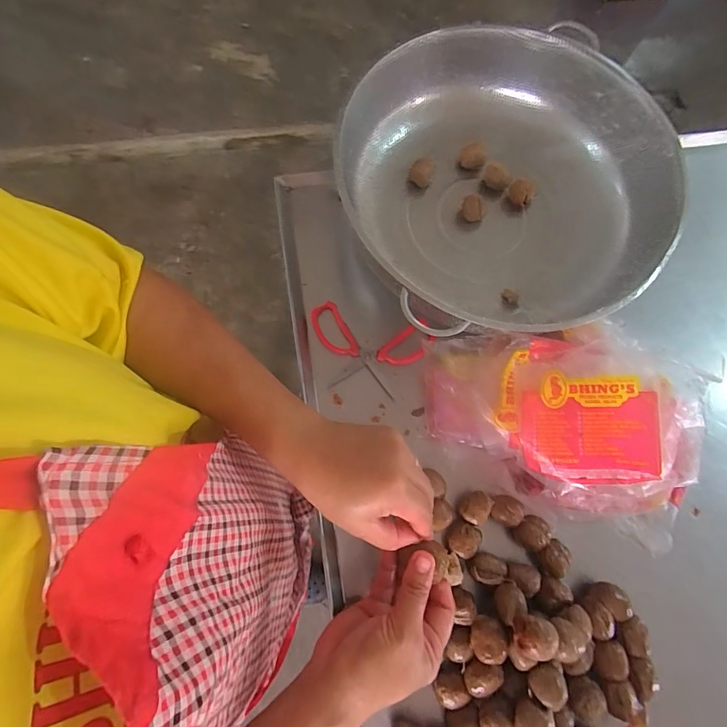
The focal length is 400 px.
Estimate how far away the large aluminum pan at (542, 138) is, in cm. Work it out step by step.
Opposite edges: (333, 173), (685, 173)
Actual size ≈ 45.4 cm
Apparent size = 685 − 333 = 352 px
Depth = focal length × actual size ÷ apparent size = 400 × 45.4 ÷ 352 = 51.6 cm
